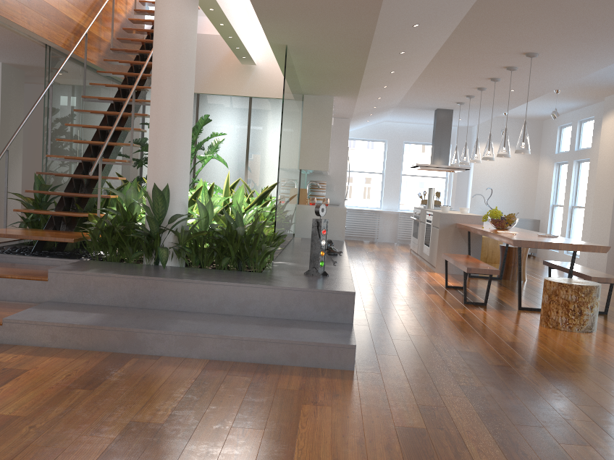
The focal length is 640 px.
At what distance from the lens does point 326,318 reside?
14.2ft

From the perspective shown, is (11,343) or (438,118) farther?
(438,118)

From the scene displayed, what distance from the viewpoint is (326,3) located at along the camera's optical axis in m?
4.28

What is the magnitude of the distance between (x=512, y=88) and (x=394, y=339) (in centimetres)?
510

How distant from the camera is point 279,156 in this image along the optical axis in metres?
5.67

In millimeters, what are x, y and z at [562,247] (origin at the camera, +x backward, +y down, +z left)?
(-5838, 162, -2332)

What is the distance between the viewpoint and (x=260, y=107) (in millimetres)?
9218

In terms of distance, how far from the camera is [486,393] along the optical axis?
3.47 metres

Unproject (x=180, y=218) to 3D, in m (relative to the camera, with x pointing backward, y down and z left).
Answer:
(-5.03, -0.09, 0.99)

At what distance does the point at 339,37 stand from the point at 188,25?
120 centimetres

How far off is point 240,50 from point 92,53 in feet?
6.01

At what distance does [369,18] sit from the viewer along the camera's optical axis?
15.0 ft

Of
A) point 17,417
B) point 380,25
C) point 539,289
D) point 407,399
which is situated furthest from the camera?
point 539,289

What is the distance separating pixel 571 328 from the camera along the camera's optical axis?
5313 mm

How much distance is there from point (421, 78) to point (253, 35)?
2280 mm

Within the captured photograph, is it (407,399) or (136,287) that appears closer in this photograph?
(407,399)

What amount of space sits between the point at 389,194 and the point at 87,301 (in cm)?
988

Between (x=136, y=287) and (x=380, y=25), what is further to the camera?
(x=380, y=25)

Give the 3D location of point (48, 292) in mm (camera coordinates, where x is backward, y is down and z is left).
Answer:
(-4391, 428, 1761)

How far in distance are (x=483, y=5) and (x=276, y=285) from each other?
2.67 m

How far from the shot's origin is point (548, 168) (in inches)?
486

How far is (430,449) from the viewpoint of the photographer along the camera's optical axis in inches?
104

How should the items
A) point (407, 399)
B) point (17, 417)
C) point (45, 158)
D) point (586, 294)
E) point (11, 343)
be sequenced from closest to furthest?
1. point (17, 417)
2. point (407, 399)
3. point (11, 343)
4. point (586, 294)
5. point (45, 158)
